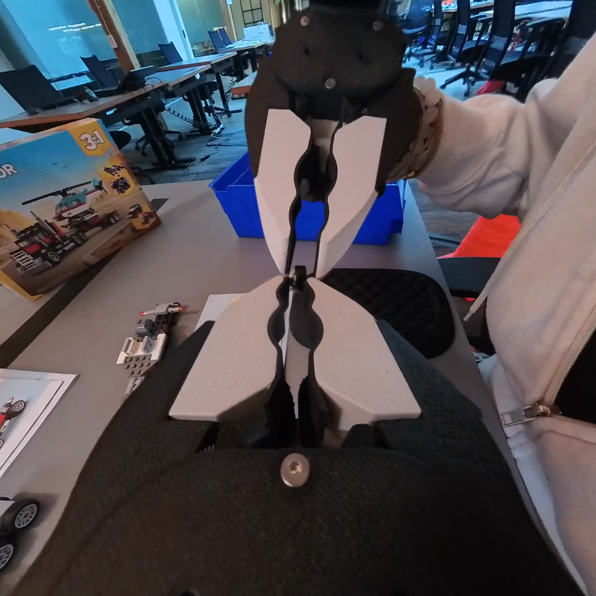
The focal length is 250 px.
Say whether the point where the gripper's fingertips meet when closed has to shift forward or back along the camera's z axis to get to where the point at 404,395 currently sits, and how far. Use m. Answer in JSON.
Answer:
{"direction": "back", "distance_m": 0.076}

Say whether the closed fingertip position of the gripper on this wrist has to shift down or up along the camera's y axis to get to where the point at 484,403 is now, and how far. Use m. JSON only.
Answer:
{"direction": "down", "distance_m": 0.105}

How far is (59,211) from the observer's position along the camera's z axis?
40.5 cm

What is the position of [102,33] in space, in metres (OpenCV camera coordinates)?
(-3.182, -4.314, 4.072)

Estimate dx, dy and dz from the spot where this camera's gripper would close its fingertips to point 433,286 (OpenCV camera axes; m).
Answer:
(0.164, -0.004, 0.158)

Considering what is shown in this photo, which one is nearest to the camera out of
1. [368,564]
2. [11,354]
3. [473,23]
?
[368,564]

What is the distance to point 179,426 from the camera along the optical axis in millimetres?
61

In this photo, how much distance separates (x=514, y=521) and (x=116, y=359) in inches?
14.96

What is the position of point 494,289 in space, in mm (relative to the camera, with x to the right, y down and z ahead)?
(167, -7, 213)

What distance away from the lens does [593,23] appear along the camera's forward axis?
1447 millimetres

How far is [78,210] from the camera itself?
0.42 m

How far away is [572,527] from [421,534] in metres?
0.20

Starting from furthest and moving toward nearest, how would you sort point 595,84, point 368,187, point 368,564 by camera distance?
point 595,84, point 368,187, point 368,564

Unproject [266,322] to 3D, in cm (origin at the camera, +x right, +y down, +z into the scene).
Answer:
(-1.2, 0.9, 9.4)

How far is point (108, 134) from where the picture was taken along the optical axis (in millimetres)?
423

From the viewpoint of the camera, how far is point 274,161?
0.14m

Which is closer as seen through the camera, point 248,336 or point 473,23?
point 248,336

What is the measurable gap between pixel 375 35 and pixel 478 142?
14.9 cm

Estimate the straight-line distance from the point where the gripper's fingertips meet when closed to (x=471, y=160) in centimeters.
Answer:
21.8

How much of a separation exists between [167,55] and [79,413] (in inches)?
212.29

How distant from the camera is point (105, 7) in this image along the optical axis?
9.824ft

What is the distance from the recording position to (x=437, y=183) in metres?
0.25

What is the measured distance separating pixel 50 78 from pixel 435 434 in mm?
6236

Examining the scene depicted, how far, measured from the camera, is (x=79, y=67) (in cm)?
402.2

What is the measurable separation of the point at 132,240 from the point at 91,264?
0.09 meters

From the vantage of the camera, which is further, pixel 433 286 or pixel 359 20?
pixel 433 286
